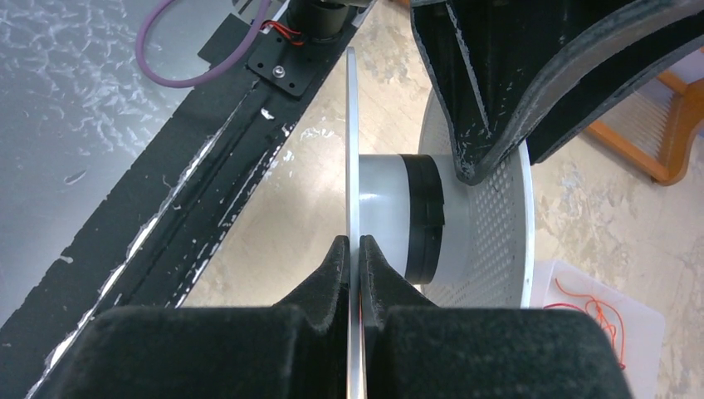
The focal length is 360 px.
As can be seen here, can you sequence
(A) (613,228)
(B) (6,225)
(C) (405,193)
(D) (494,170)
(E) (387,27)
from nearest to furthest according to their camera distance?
(D) (494,170) < (C) (405,193) < (B) (6,225) < (E) (387,27) < (A) (613,228)

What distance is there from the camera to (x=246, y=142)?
386 mm

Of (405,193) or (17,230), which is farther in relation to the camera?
(17,230)

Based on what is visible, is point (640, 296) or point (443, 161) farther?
point (640, 296)

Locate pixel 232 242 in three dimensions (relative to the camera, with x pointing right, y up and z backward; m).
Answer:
(-0.129, -0.037, -0.367)

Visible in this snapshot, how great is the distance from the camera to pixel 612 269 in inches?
19.37

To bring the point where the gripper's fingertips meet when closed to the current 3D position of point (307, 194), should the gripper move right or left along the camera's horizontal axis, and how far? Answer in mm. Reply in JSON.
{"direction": "left", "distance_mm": 55}

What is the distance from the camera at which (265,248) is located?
374mm

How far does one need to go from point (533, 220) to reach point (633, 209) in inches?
20.47

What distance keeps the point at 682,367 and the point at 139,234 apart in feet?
2.30

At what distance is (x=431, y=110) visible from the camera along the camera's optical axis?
234 millimetres

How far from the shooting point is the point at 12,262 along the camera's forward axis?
1.007 feet

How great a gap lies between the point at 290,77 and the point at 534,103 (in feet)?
1.13

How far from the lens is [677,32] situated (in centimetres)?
10.5

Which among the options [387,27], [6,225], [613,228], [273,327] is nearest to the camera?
[273,327]

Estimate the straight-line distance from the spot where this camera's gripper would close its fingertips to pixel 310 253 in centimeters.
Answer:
24.4

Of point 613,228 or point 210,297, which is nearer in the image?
point 210,297

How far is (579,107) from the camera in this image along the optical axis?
140mm

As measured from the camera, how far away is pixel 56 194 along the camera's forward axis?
326 millimetres

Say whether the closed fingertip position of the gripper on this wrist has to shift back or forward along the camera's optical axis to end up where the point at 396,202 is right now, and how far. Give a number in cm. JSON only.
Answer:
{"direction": "forward", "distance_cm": 3.6}

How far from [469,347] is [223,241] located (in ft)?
1.20

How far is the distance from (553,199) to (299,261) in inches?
13.80

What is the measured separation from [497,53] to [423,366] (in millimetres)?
118

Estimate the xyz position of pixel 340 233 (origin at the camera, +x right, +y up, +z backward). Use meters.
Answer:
(-0.020, -0.031, -0.400)

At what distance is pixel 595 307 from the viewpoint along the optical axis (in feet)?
1.52

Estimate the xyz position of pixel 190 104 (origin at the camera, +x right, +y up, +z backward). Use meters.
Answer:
(-0.176, 0.105, -0.374)

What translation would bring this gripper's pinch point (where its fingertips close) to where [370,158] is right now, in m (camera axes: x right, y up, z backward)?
(0.008, 0.041, -0.052)
